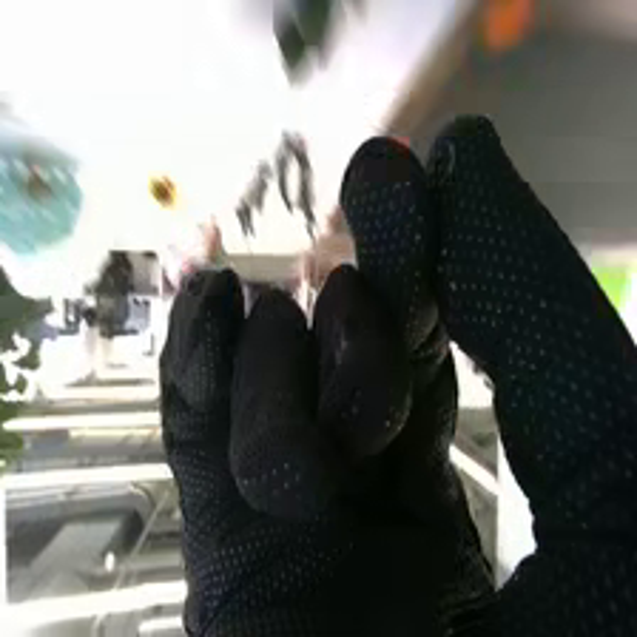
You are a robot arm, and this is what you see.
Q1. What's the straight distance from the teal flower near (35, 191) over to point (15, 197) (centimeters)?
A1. 0.8 centimeters.

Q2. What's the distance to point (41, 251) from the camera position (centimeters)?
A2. 18.5 centimeters.

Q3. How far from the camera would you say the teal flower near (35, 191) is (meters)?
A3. 0.175 meters.

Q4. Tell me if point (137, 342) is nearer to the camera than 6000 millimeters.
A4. Yes.

